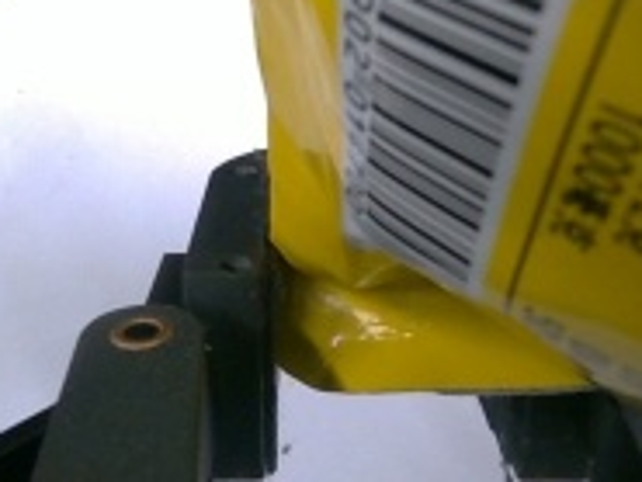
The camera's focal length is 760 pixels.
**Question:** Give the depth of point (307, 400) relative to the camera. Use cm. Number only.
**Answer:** 20.9

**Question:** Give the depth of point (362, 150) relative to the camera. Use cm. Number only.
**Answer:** 6.6

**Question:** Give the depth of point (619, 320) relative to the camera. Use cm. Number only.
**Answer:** 7.0

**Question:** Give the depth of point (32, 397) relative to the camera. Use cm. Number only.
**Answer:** 22.5

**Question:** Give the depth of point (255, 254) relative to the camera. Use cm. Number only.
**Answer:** 8.6

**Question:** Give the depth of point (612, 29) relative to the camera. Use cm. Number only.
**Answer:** 4.5

